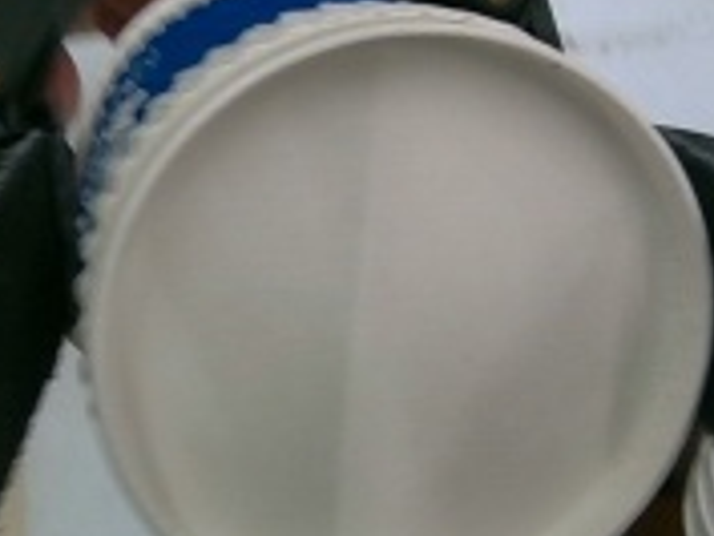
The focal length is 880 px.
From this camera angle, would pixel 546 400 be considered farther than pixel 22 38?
No

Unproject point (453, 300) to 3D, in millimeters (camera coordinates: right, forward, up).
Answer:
(10, 91, -3)

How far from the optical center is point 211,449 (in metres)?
0.09

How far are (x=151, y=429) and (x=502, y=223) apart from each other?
41mm

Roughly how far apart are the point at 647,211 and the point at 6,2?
0.352 feet

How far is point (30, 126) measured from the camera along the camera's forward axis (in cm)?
14.1

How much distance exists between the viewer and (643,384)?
0.10 m

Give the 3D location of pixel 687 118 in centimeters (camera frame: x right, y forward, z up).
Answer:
(15.3, 41.9, 7.0)

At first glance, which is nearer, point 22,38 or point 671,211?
point 671,211

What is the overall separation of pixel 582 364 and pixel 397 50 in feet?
0.13

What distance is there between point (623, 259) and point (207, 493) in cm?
4.9

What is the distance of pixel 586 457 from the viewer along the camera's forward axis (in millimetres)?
97

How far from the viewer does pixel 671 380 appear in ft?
0.32

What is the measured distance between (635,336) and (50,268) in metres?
0.06

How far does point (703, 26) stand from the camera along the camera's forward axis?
18.53 inches

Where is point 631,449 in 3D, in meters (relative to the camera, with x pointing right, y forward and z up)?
(0.029, 0.097, -0.019)

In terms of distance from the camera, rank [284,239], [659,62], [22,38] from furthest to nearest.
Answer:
1. [659,62]
2. [22,38]
3. [284,239]

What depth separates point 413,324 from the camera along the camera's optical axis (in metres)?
0.09

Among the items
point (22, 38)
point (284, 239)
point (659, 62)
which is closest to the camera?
point (284, 239)

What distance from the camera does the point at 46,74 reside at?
0.14m

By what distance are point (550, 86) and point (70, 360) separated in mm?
271

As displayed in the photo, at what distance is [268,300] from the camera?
0.287 feet
